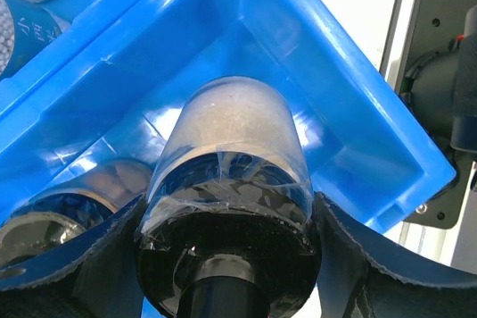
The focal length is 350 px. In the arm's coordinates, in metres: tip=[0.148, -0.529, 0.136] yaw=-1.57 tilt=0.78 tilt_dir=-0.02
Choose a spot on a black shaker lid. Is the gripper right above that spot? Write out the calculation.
Black shaker lid: pixel (232, 160)
Going straight down, the gripper lands at: (236, 193)
Offset right in the picture ≈ -0.001 m
Offset up in the picture ≈ 0.019 m
Picture right, in the arm's axes = (cos(yaw), sin(yaw)) = (cos(-1.57), sin(-1.57)) = (0.001, -1.000)
Picture up, in the arm's axes = (-sin(yaw), cos(yaw)) = (1.000, 0.001)
Move = offset right × picture right + offset up × picture up = -0.001 × (0.001, -1.000) + 0.019 × (1.000, 0.001) = (0.019, 0.001) m
Goal = tip + move = (0.148, -0.529) + (0.019, 0.001) = (0.167, -0.528) m
Distance to move = √(0.019² + 0.001²) = 0.019 m
Lined up (within 0.02 m)? 0.019 < 0.02, so yes
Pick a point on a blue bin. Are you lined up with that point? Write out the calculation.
Blue bin: pixel (342, 94)
Going straight down, the gripper lands at: (236, 193)
Offset right in the picture ≈ 0.054 m
Offset up in the picture ≈ 0.044 m
Picture right, in the arm's axes = (cos(yaw), sin(yaw)) = (cos(-1.57), sin(-1.57)) = (0.001, -1.000)
Picture up, in the arm's axes = (-sin(yaw), cos(yaw)) = (1.000, 0.001)
Move = offset right × picture right + offset up × picture up = 0.054 × (0.001, -1.000) + 0.044 × (1.000, 0.001) = (0.044, -0.054) m
Goal = tip + move = (0.148, -0.529) + (0.044, -0.054) = (0.192, -0.583) m
Distance to move = √(0.044² + (-0.054)²) = 0.070 m
Lined up (within 0.02 m)? 0.070 ≥ 0.02, so no
